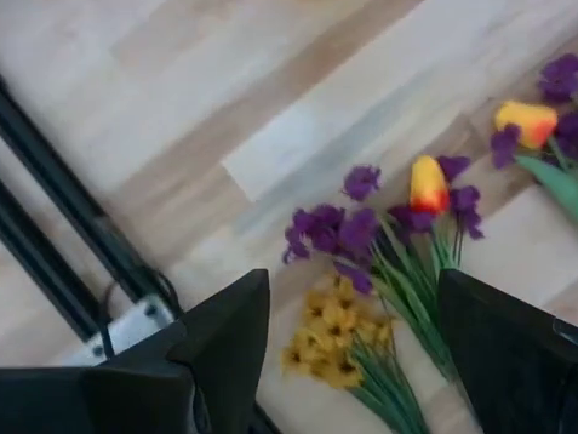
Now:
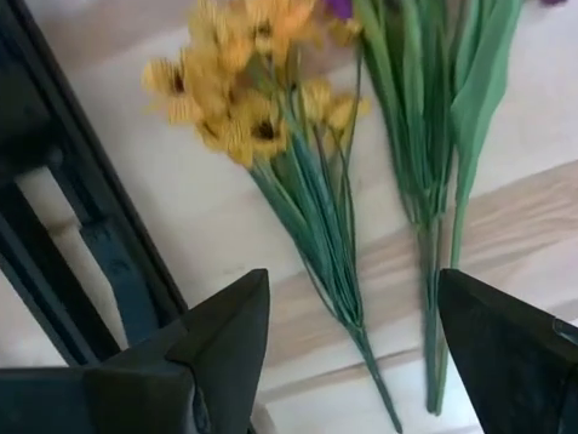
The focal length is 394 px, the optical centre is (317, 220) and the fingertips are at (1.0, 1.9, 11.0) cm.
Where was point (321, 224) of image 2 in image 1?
[390, 399]
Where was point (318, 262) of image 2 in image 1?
[398, 426]
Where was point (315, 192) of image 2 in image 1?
[379, 381]
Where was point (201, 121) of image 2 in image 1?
[310, 370]
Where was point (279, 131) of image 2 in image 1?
[354, 366]
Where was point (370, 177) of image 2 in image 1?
[412, 361]
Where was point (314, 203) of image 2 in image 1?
[384, 390]
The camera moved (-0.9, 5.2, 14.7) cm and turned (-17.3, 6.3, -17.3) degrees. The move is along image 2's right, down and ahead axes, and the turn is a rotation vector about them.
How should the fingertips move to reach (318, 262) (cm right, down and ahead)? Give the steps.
In image 1: (398, 426)
Lens distortion: small, but the point shifts too little to triangulate reliably
Depth: about 22.0 cm
Right of the camera = (x - centre x) * depth / focal length = (318 - 317) * 22.0 / 394 = 0.1 cm
Down from the camera = (y - centre y) * depth / focal length = (262 - 220) * 22.0 / 394 = 2.3 cm
Offset = (right, down, depth) - fingertips = (0.1, 2.3, 22.0) - (1.0, 1.9, 11.0) = (-0.9, 0.4, 11.0) cm
Would the fingertips close on that exact spot? no
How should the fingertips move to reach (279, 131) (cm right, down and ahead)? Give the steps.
In image 1: (354, 366)
Lens distortion: small
With the camera's turn undone = (354, 366) rotated by (17.3, -6.3, 17.3) degrees = (285, 240)
Parallax in y = 240 - 131 = 109 px
Pixels from centre = 240 - 220 = 20 px
Depth = (focal length * move down - pixels from centre * move ahead) / parallax = (394 * 5.2 - 20 * 14.7) / 109 = (2048.8 - 294) / 109 = 1754.8 / 109 = 16.1 cm
Right of the camera = (x - centre x) * depth / focal length = (279 - 317) * 16.1 / 394 = -1.6 cm
Down from the camera = (y - centre y) * depth / focal length = (131 - 220) * 16.1 / 394 = -3.6 cm
Offset = (right, down, depth) - fingertips = (-1.6, -3.6, 16.1) - (1.0, 1.9, 11.0) = (-2.6, -5.5, 5.1) cm
Would the fingertips close on that exact spot? no
